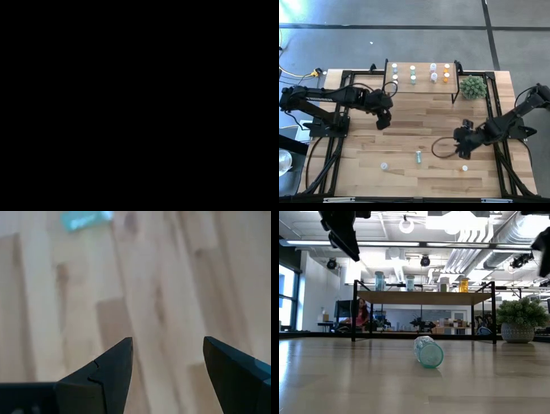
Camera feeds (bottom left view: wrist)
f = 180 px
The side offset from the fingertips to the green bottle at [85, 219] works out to 0.101 metres to the left.
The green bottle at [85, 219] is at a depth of 0.238 metres.
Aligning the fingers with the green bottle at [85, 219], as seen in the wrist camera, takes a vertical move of 0.086 metres up.
